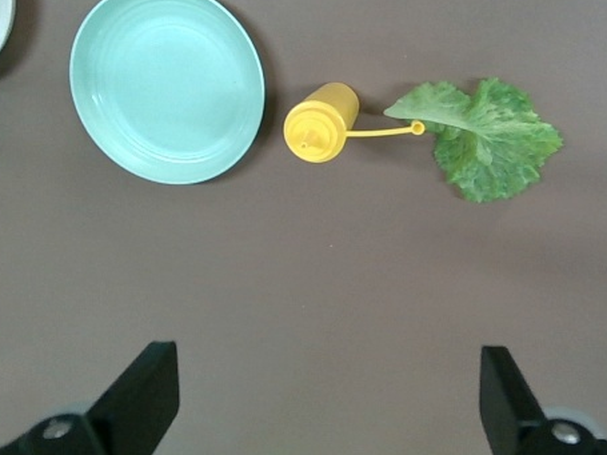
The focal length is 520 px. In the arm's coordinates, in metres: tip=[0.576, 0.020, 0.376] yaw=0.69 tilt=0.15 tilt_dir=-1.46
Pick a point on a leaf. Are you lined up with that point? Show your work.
Leaf: pixel (492, 140)
Going straight down, the gripper lands at: (383, 138)
Gap right in the image ≈ 0.106 m
Gap up in the image ≈ 0.002 m
Image right, in the arm's axes = (cos(yaw), sin(yaw)) = (cos(0.69), sin(0.69)) = (0.771, 0.637)
Image up, in the arm's axes = (-sin(yaw), cos(yaw)) = (-0.637, 0.771)
Move = gap right × image right + gap up × image up = 0.106 × (0.771, 0.637) + 0.002 × (-0.637, 0.771) = (0.080, 0.069) m
Goal = tip + move = (0.576, 0.020) + (0.080, 0.069) = (0.656, 0.089) m
Distance to move = √(0.080² + 0.069²) = 0.106 m
Lined up (within 0.02 m)? 0.106 ≥ 0.02, so no
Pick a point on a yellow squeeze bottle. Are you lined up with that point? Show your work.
Yellow squeeze bottle: pixel (318, 126)
Going straight down, the gripper lands at: (383, 138)
Gap right in the image ≈ -0.042 m
Gap up in the image ≈ 0.037 m
Image right, in the arm's axes = (cos(yaw), sin(yaw)) = (cos(0.69), sin(0.69)) = (0.771, 0.637)
Image up, in the arm's axes = (-sin(yaw), cos(yaw)) = (-0.637, 0.771)
Move = gap right × image right + gap up × image up = -0.042 × (0.771, 0.637) + 0.037 × (-0.637, 0.771) = (-0.056, 0.002) m
Goal = tip + move = (0.576, 0.020) + (-0.056, 0.002) = (0.520, 0.022) m
Distance to move = √((-0.056)² + 0.002²) = 0.056 m
Lined up (within 0.02 m)? 0.056 ≥ 0.02, so no
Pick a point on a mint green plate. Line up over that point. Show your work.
Mint green plate: pixel (167, 74)
Going straight down, the gripper lands at: (383, 138)
Gap right in the image ≈ -0.220 m
Gap up in the image ≈ 0.066 m
Image right, in the arm's axes = (cos(yaw), sin(yaw)) = (cos(0.69), sin(0.69)) = (0.771, 0.637)
Image up, in the arm's axes = (-sin(yaw), cos(yaw)) = (-0.637, 0.771)
Move = gap right × image right + gap up × image up = -0.220 × (0.771, 0.637) + 0.066 × (-0.637, 0.771) = (-0.212, -0.089) m
Goal = tip + move = (0.576, 0.020) + (-0.212, -0.089) = (0.364, -0.069) m
Distance to move = √((-0.212)² + (-0.089)²) = 0.230 m
Lined up to begin with (within 0.02 m)? 0.230 ≥ 0.02, so no
